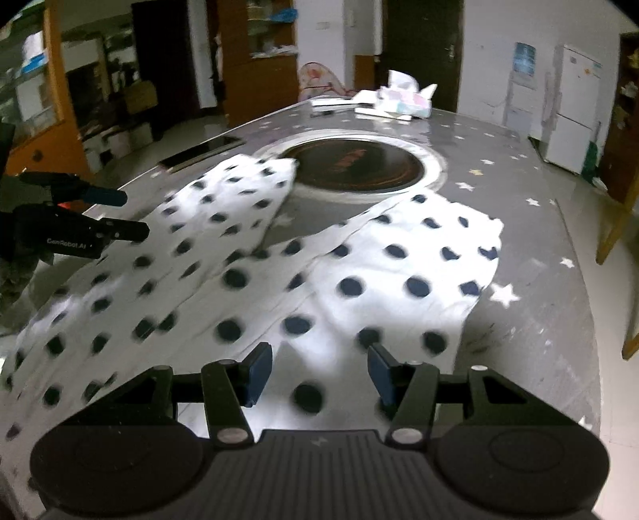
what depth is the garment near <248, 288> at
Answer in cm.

approx. 22.1 centimeters

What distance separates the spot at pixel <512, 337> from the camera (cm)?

approx. 18.9 centimeters

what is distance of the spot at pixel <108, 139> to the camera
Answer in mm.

approx. 2593 millimeters

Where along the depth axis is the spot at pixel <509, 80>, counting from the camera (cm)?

approx. 235.9 centimeters

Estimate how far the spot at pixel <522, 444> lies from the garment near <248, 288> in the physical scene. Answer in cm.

approx. 20.4 centimeters

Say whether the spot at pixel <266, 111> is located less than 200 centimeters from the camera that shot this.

nope

